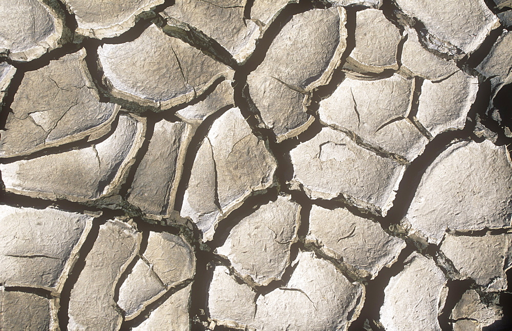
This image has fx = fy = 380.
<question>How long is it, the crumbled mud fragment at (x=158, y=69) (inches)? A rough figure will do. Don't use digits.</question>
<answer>six inches</answer>
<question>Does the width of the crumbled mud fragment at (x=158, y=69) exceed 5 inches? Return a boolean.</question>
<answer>false</answer>
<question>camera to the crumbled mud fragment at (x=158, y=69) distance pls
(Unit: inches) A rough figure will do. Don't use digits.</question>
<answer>sixteen inches</answer>
